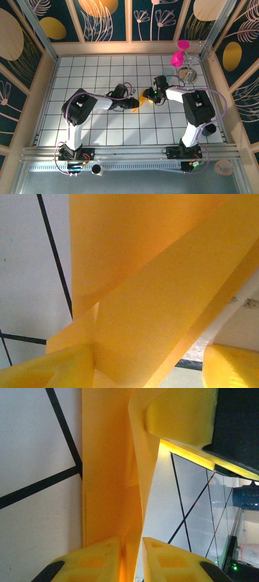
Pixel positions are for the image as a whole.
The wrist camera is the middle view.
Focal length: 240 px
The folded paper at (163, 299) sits 1.1 in from the gripper's fingertips.
